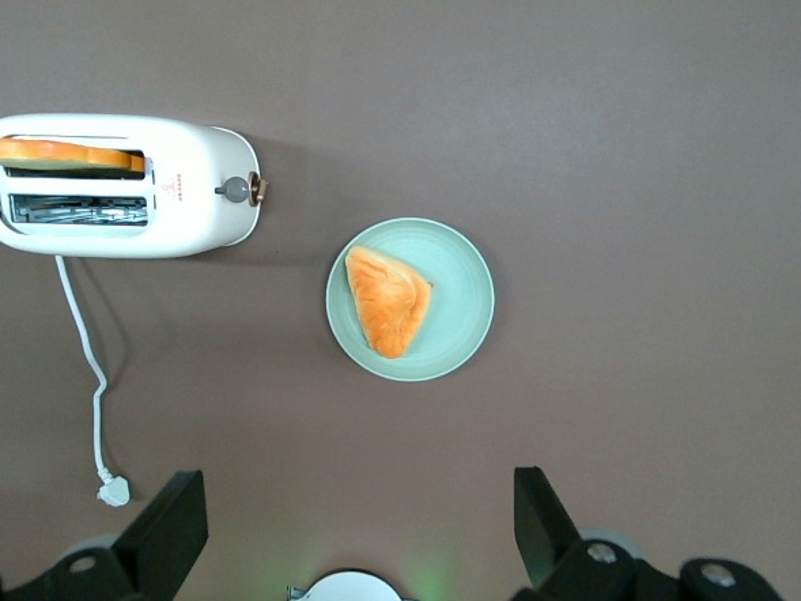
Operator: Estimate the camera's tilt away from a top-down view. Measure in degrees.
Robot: approximately 12°
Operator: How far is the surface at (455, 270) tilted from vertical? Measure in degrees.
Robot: approximately 86°
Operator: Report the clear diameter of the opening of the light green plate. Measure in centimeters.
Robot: approximately 18.1 cm
